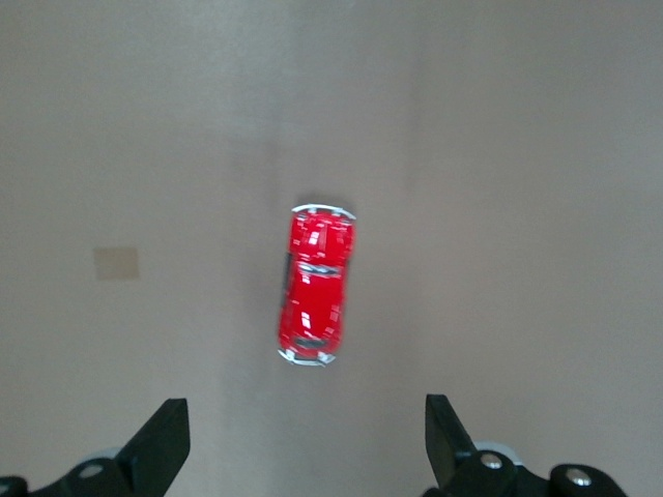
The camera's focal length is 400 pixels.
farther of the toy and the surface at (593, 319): The surface at (593, 319).
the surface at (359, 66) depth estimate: 280 mm.
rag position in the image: Not visible.
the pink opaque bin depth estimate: Can't see any pink opaque bin.
